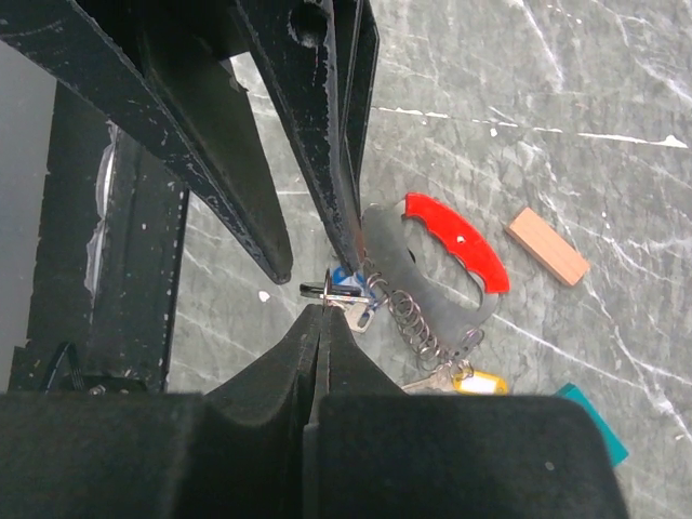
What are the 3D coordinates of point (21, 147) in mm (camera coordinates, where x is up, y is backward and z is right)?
(94, -388, -274)

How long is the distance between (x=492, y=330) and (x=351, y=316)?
123 millimetres

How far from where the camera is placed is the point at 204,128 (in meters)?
0.120

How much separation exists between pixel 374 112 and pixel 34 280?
32.1cm

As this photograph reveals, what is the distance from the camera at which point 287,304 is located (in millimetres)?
400

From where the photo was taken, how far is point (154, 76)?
0.101 meters

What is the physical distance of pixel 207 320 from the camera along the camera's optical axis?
397mm

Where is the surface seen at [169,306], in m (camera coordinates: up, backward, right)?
(-0.040, -0.395, -0.150)

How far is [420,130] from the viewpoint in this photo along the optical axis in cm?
40.8

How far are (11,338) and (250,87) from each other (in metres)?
0.292

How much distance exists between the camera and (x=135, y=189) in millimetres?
393

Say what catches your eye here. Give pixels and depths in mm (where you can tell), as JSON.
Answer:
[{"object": "blue tag", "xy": [346, 279]}, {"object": "silvery chain", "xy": [414, 324]}, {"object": "yellow tag", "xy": [474, 382], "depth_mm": 402}, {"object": "tan block", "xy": [546, 247], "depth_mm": 397}, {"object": "red curved clip", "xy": [457, 240], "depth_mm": 398}]

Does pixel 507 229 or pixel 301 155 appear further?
pixel 507 229

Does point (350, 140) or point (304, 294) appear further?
point (304, 294)

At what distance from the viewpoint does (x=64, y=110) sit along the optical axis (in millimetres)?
389

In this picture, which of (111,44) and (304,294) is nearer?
(111,44)

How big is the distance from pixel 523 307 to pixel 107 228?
0.362 meters

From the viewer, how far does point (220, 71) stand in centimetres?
13.8
